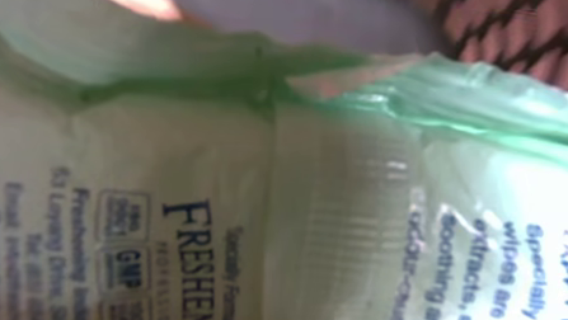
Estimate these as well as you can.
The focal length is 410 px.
* **pixel (375, 26) observed depth:** 27.4 cm
* **pixel (456, 14) observed depth:** 25.4 cm
* **pixel (412, 3) observed depth:** 27.2 cm
* **pixel (234, 23) observed depth:** 27.1 cm
* **pixel (318, 0) observed depth:** 27.3 cm
* **3D distance between pixel (412, 3) and pixel (234, 23):** 11.9 cm
* **measured distance pixel (318, 0) to pixel (456, 14):** 8.9 cm
